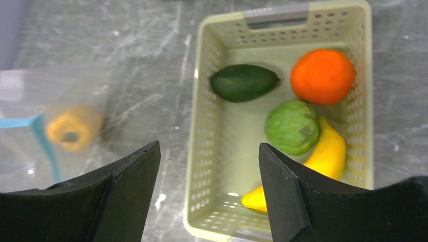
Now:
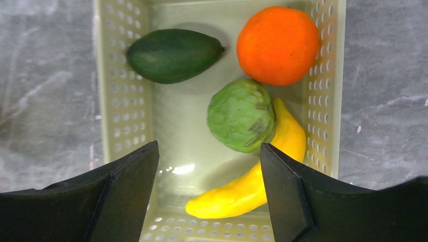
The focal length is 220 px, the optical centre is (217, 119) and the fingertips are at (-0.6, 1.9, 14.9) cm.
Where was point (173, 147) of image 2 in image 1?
[232, 154]
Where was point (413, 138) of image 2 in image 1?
out of view
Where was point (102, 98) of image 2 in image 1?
[194, 106]
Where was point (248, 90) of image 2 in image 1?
[299, 104]
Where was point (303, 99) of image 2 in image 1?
[343, 120]
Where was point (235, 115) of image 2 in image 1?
[288, 120]
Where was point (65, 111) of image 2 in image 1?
[153, 122]
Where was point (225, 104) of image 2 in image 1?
[281, 113]
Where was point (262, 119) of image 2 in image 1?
[309, 125]
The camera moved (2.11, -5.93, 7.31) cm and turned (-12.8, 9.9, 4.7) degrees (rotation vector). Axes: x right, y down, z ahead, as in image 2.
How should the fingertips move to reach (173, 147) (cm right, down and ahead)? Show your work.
Match in image 1: (232, 154)
Lens distortion: small
With the camera's turn undone = (232, 154) rotated by (12.8, -9.9, -4.7) degrees = (195, 105)
Shift in y = 105 - 147 = -42 px
Pixels from centre = 105 - 119 = -14 px
Depth = (focal length * move down - pixels from centre * move ahead) / shift = (220 * (-5.93) - (-14) * 7.31) / (-42) = (-1304.6 - (-102.34)) / (-42) = -1202.26 / (-42) = 28.6 cm
Right of the camera = (x - centre x) * depth / focal length = (173 - 217) * 28.6 / 220 = -5.7 cm
Down from the camera = (y - centre y) * depth / focal length = (147 - 119) * 28.6 / 220 = 3.6 cm
Offset = (right, down, depth) - fingertips = (-5.7, 3.6, 28.6) - (-0.6, 1.9, 14.9) = (-5.1, 1.7, 13.7) cm
Would closing now pinch that exact spot? no
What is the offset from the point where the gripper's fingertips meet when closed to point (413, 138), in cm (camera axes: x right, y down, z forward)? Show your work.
Match in image 1: out of view, so can't triangulate
Depth ≈ 24.1 cm
Right of the camera ≈ 21.7 cm
Down from the camera ≈ 2.1 cm
Offset = (right, down, depth) - fingertips = (21.7, 2.1, 24.1) - (-0.6, 1.9, 14.9) = (22.3, 0.2, 9.2) cm
Would closing now pinch that exact spot? no
